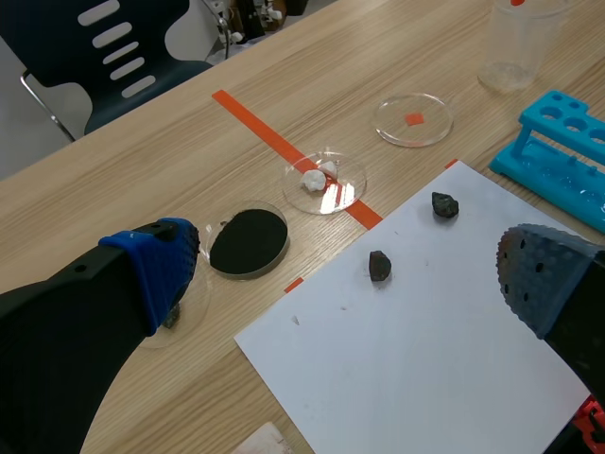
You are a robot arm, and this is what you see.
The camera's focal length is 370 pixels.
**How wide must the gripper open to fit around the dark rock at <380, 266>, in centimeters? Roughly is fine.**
~2 cm

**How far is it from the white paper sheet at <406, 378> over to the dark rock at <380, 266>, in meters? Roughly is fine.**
~0.09 m

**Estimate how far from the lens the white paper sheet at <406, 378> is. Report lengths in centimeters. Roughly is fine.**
~28 cm

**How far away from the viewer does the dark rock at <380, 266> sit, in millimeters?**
~324 mm

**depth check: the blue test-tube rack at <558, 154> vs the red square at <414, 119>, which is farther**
the red square

